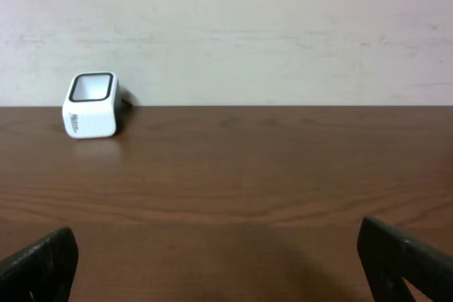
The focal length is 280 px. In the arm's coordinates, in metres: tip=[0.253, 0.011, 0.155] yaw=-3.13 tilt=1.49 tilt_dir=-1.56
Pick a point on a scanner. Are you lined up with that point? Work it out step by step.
Scanner: pixel (92, 105)
Going straight down, the gripper lands: below the picture
Error right in the picture ≈ -0.204 m
Error up in the picture ≈ 0.372 m
Picture right, in the arm's axes = (cos(yaw), sin(yaw)) = (cos(-3.13), sin(-3.13)) = (-1.000, -0.012)
Picture up, in the arm's axes = (-sin(yaw), cos(yaw)) = (0.012, -1.000)
Move = error right * picture right + error up * picture up = -0.204 * (-1.000, -0.012) + 0.372 * (0.012, -1.000) = (0.208, -0.370) m
New position = tip + move = (0.253, 0.011) + (0.208, -0.370) = (0.461, -0.359) m
Distance to move = sqrt(0.208^2 + (-0.370)^2) = 0.424 m
Lined up (within 0.02 m)? 0.424 >= 0.02, so no
